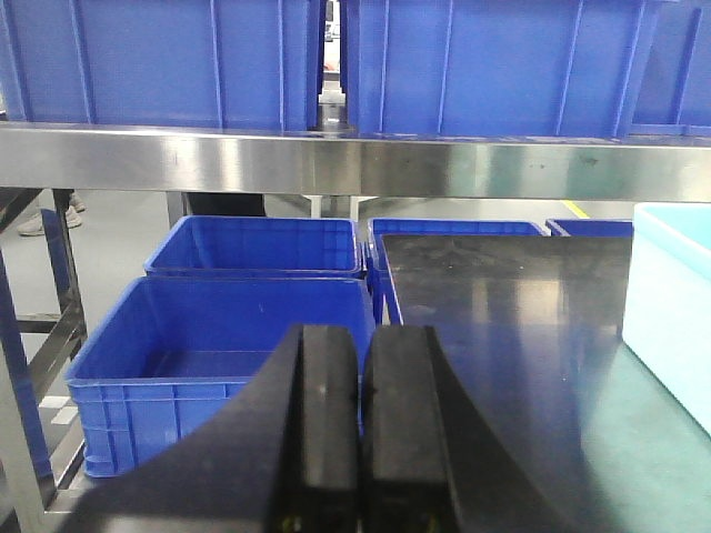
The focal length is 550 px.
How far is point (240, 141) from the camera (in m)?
0.55
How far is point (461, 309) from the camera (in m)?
0.45
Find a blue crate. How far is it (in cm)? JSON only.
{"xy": [181, 343], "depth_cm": 98.0}
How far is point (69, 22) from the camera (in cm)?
54.6
